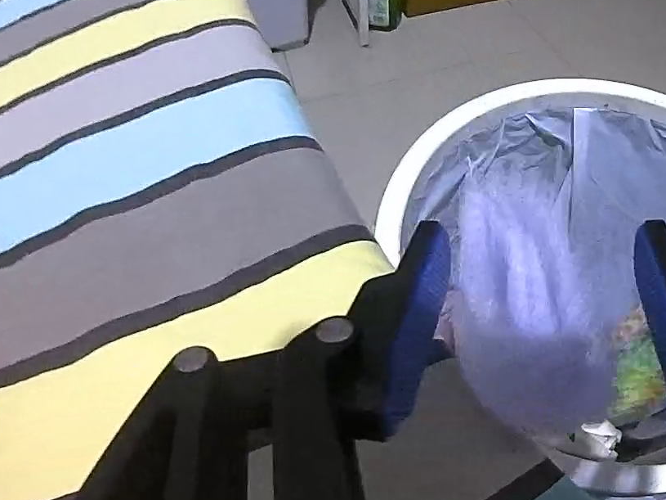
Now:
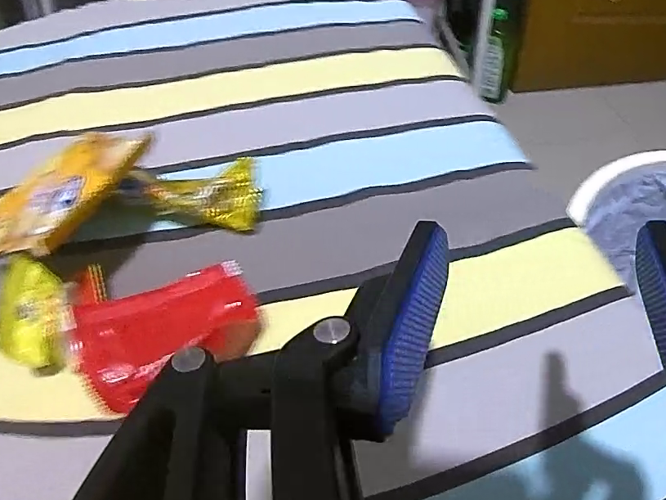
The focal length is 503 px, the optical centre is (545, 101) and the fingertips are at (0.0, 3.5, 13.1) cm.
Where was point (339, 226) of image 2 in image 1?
[58, 270]
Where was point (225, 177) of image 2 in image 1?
out of view
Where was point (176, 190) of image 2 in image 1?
out of view
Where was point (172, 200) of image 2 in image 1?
out of view
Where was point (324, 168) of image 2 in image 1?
[50, 187]
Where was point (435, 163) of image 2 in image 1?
[175, 157]
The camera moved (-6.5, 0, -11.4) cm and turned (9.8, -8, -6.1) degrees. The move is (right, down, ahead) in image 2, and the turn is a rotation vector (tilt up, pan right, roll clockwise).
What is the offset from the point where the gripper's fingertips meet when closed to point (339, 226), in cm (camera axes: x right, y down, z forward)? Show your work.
Same point in image 1: (58, 270)
Lens distortion: too large to triangulate
Estimated depth ~ 23.5 cm
Right of the camera ~ -10.5 cm
Down from the camera ~ 6.3 cm
From the fingertips = (right, down, depth) - fingertips = (-10.5, 6.3, 23.5) - (0.0, 3.5, 13.1) = (-10.5, 2.8, 10.4) cm
Between the fingers? no
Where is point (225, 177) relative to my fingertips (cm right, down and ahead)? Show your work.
Same point in image 1: out of view, so can't triangulate
Estimated depth ~ 21.0 cm
Right of the camera ~ -15.9 cm
Down from the camera ~ 3.8 cm
From the fingertips = (right, down, depth) - fingertips = (-15.9, 3.8, 21.0) - (0.0, 3.5, 13.1) = (-15.9, 0.3, 7.9) cm
Between the fingers? no
